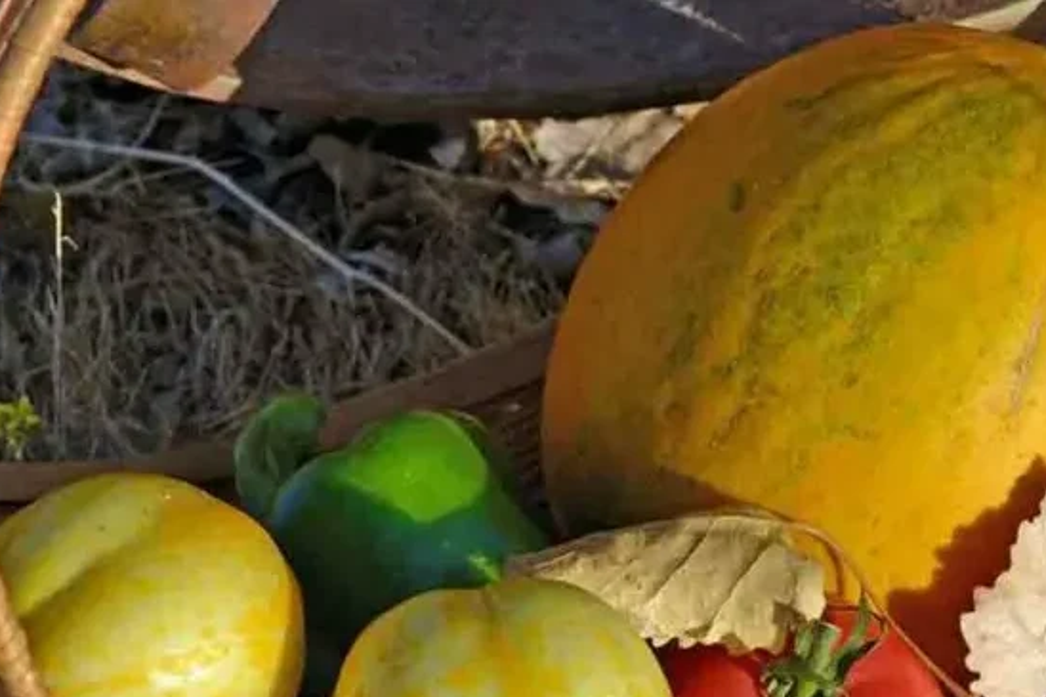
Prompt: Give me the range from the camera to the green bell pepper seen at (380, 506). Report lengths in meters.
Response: Maybe 0.989 meters.

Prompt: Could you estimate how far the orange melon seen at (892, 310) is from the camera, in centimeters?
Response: The depth is 95.7 centimeters.

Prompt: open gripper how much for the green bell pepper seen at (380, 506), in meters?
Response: Around 0.074 meters, I'd say.

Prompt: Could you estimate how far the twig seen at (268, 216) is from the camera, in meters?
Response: It's 1.351 meters away.

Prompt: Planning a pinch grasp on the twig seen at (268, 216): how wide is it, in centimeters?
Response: Looks like 0.4 centimeters.

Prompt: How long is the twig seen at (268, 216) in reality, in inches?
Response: Estimated 8.1 inches.

